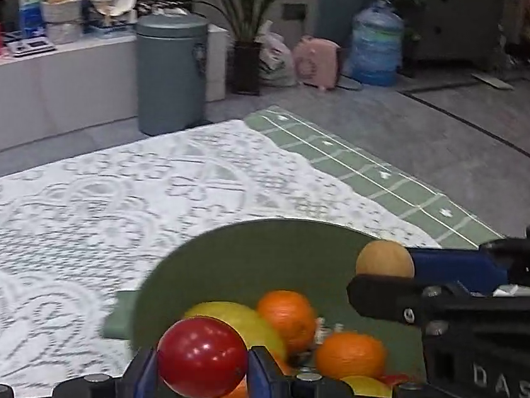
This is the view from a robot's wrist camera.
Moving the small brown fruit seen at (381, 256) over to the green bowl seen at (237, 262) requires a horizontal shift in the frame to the left.
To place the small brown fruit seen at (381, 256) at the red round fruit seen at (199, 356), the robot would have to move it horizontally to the left in the image.
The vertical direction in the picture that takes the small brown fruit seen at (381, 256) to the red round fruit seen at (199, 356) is down.
